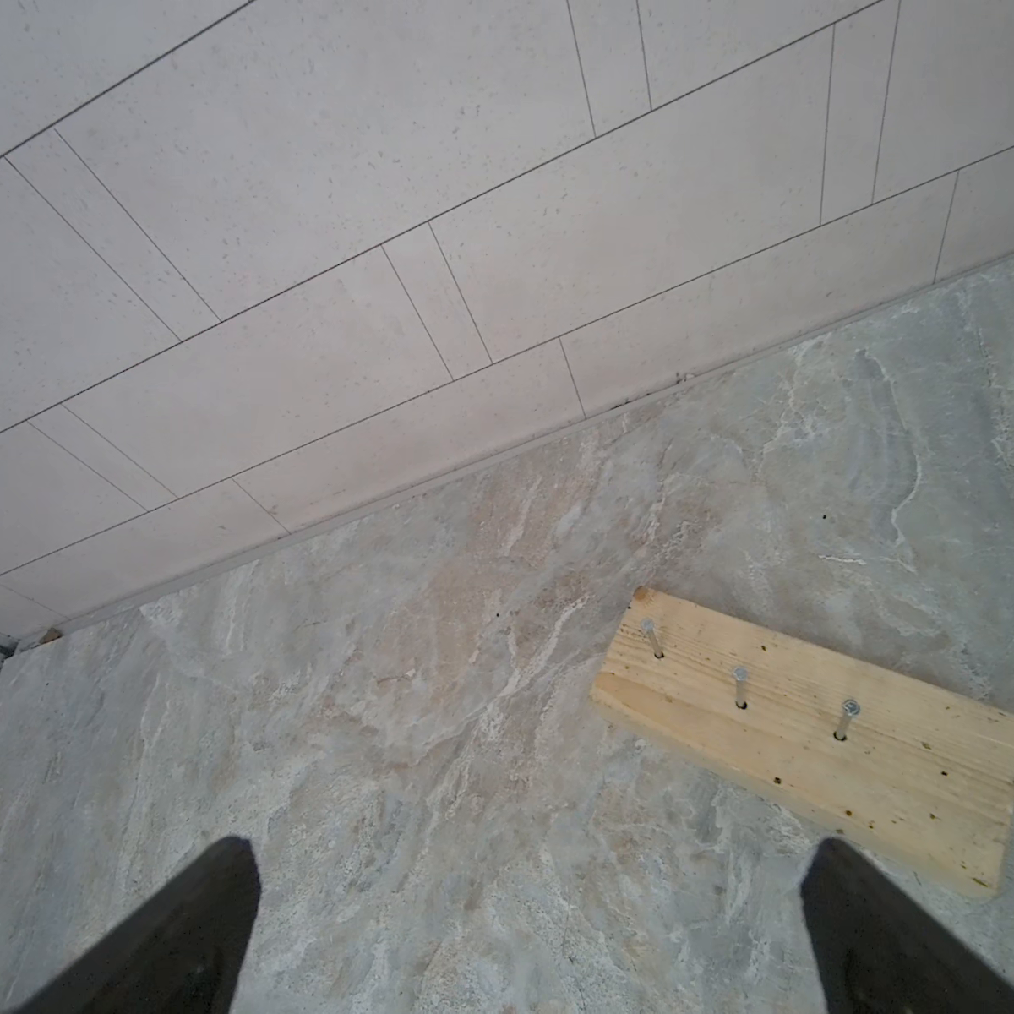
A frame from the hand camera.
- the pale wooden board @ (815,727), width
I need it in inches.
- 3.3 in
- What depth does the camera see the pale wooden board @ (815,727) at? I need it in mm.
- 308 mm
